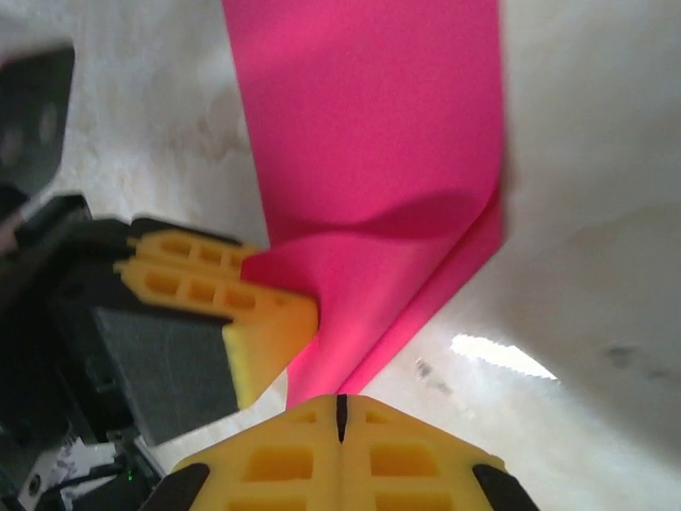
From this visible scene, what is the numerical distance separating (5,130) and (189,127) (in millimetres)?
105

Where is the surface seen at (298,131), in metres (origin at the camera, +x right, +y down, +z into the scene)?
(-0.014, -0.043, 0.140)

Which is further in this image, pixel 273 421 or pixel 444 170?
pixel 444 170

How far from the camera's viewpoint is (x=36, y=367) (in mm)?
111

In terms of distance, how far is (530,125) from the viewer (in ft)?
0.283

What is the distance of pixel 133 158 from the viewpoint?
10.25 inches

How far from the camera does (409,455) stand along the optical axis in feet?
0.232

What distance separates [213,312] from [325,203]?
49 millimetres

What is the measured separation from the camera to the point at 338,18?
117 mm

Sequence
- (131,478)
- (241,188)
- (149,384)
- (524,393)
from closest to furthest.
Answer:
(524,393) < (149,384) < (241,188) < (131,478)

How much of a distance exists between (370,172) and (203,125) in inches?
4.00

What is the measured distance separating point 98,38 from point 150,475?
0.389 meters

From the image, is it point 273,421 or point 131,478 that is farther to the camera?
point 131,478

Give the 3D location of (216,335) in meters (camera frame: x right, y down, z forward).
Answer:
(-0.035, 0.021, 0.117)

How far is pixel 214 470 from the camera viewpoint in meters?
0.062

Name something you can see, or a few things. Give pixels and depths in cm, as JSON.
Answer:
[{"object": "pink sheet", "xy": [372, 128], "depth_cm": 11.6}]

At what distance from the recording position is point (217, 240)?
0.156 meters

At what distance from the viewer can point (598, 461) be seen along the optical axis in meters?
0.091
